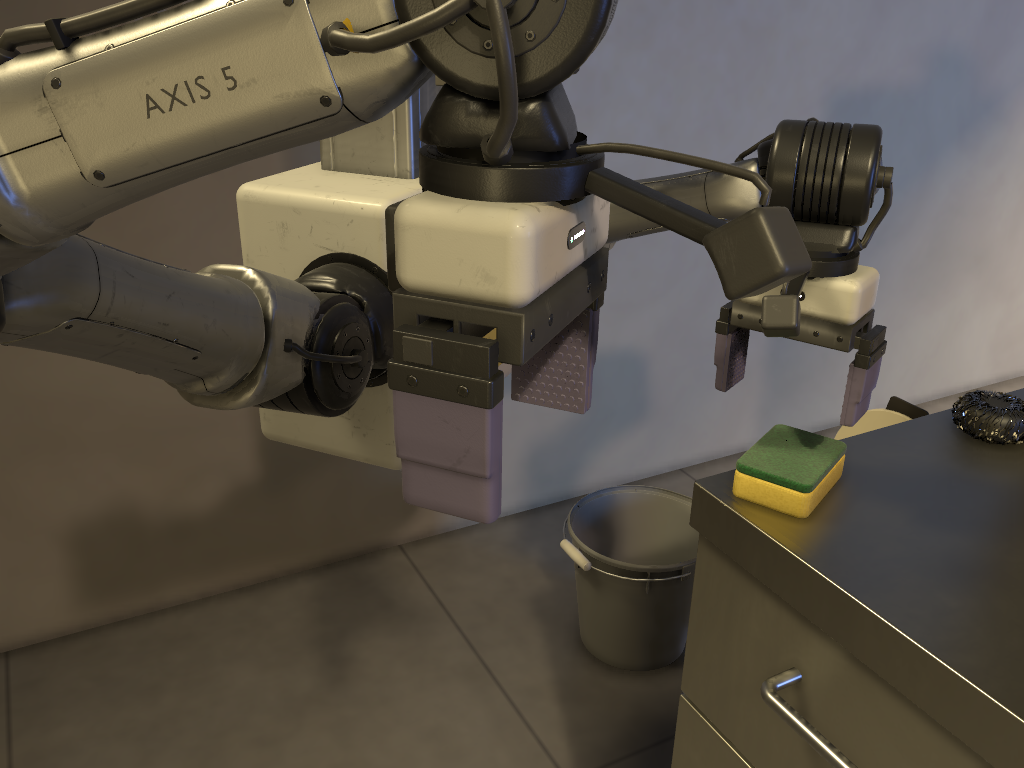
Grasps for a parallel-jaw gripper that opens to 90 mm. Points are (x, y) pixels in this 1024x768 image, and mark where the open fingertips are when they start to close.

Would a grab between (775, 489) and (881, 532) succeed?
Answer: No

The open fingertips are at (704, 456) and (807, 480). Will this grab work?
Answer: No

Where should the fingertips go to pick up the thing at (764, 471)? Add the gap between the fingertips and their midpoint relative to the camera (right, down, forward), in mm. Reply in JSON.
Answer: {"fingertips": [[733, 467], [835, 503]], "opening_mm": 90, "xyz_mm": [227, 85, 758]}

